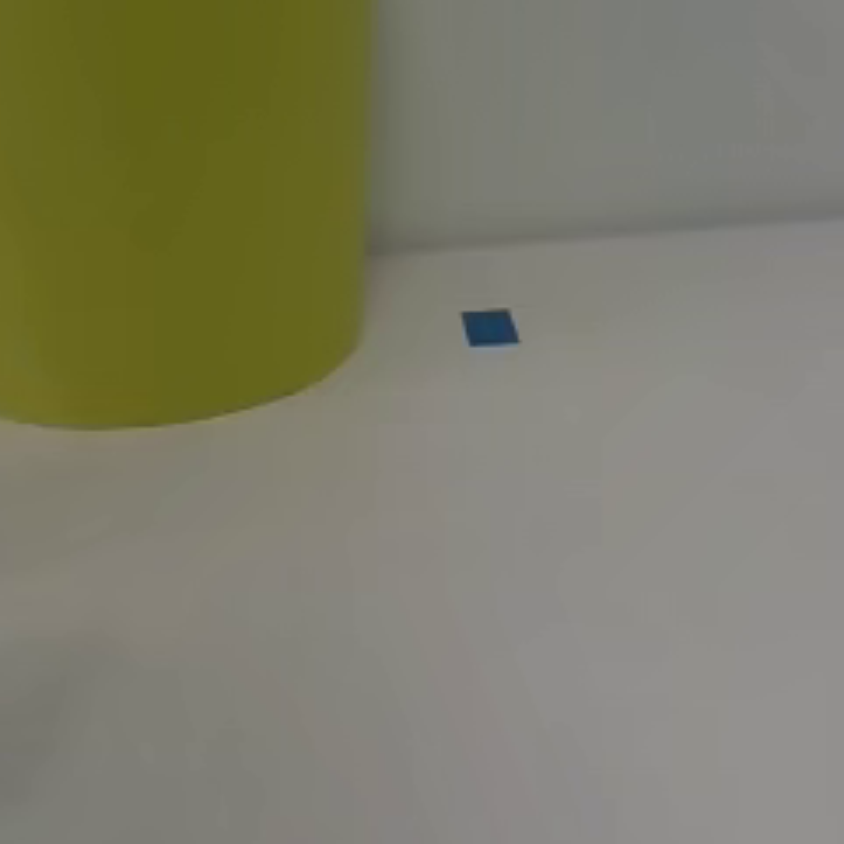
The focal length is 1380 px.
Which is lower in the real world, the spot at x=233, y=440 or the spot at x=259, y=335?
the spot at x=233, y=440
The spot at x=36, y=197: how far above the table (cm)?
around 8.1 cm
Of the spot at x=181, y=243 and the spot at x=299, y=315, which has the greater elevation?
the spot at x=181, y=243
